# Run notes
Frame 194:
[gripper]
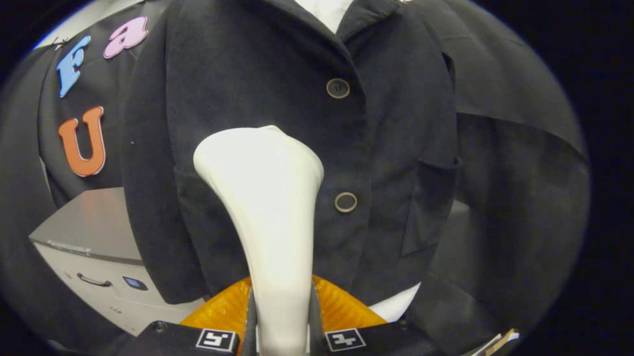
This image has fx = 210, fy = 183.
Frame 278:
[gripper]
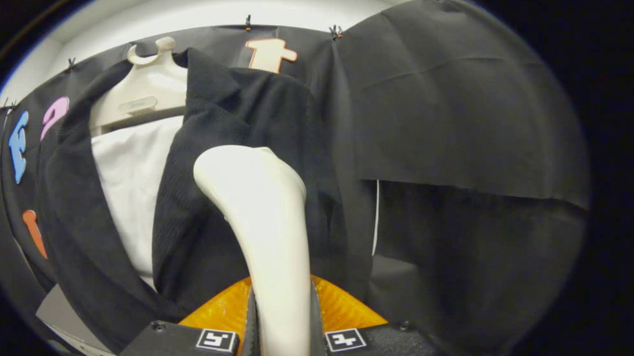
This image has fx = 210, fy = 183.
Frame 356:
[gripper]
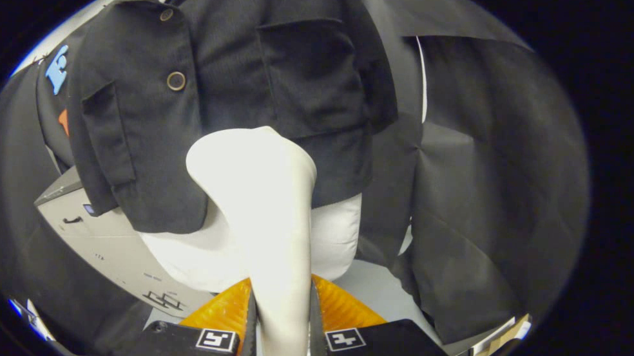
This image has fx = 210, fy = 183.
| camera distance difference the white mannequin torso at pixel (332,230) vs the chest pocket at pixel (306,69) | 6.2 centimetres |
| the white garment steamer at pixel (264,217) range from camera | 11.5 centimetres |
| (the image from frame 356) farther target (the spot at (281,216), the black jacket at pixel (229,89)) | the black jacket at pixel (229,89) |
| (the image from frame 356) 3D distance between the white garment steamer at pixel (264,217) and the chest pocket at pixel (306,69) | 15.5 centimetres |
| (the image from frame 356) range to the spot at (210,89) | 15.9 centimetres |
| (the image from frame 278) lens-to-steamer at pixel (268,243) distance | 10.9 centimetres |
